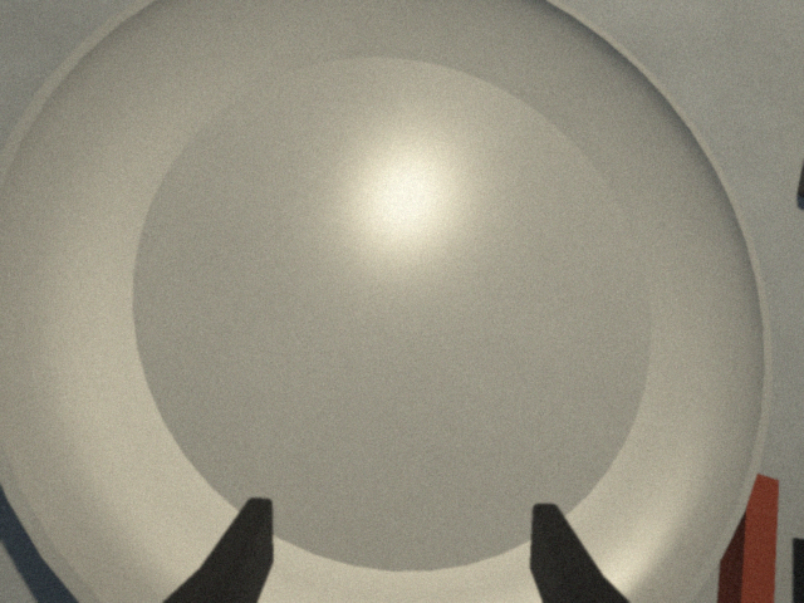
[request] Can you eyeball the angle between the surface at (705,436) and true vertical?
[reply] 64°.
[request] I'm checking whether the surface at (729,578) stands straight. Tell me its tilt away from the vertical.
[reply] 0°.
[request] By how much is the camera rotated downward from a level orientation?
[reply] 70°.
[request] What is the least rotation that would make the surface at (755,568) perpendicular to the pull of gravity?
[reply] 0°.
